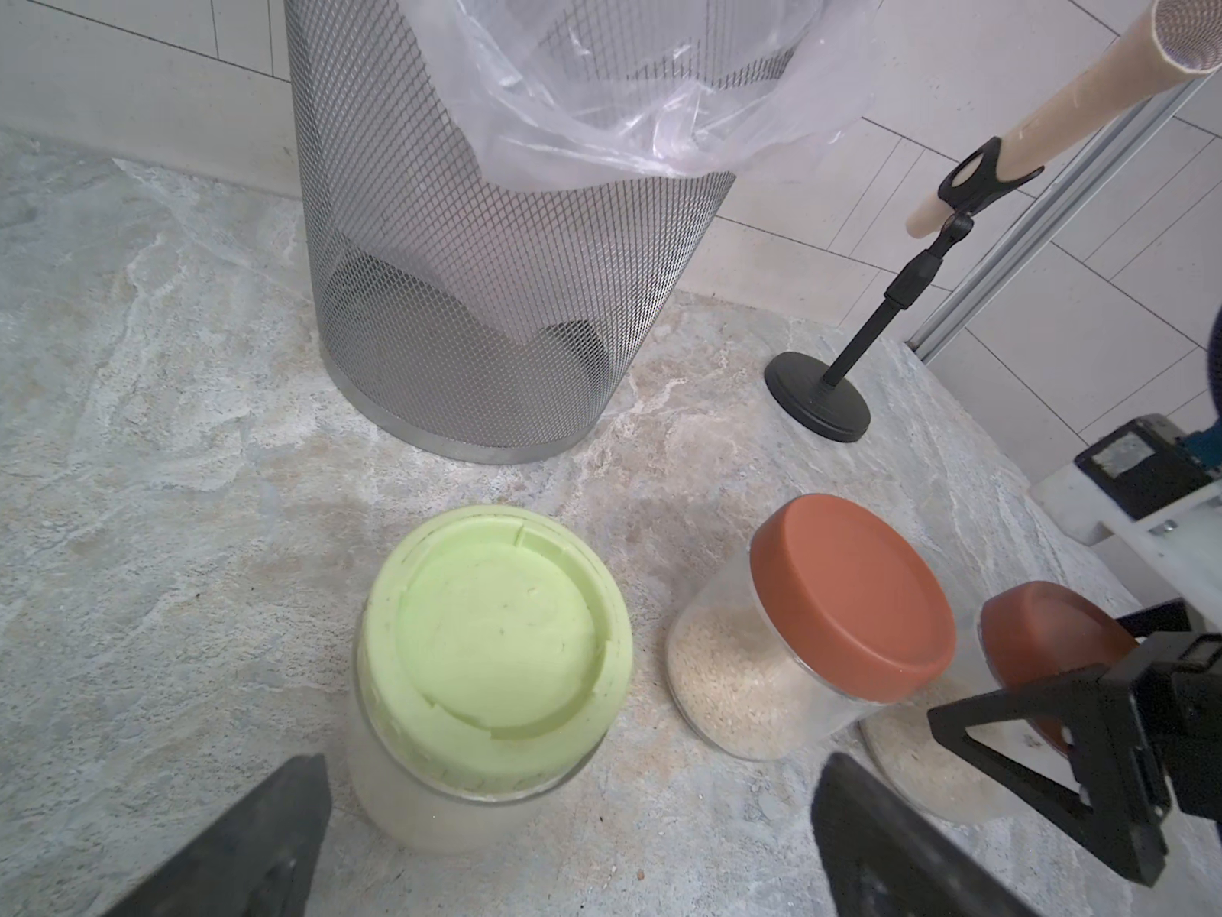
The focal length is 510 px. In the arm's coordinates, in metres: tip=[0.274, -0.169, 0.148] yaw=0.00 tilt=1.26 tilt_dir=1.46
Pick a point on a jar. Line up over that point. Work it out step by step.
Jar: at (816, 628)
Going straight down, the gripper lands at: (446, 893)
Error right in the picture ≈ 0.113 m
Error up in the picture ≈ 0.068 m
Picture right, in the arm's axes = (cos(yaw), sin(yaw)) = (cos(0.00), sin(0.00)) = (1.000, 0.000)
Picture up, in the arm's axes = (-sin(yaw), cos(yaw)) = (0.000, 1.000)
Move = error right · picture right + error up · picture up = 0.113 · (1.000, 0.000) + 0.068 · (0.000, 1.000) = (0.113, 0.068) m
Goal = tip + move = (0.274, -0.169) + (0.113, 0.068) = (0.387, -0.101) m
Distance to move = √(0.113² + 0.068²) = 0.132 m
Lined up to begin with (within 0.02 m)? 0.132 ≥ 0.02, so no
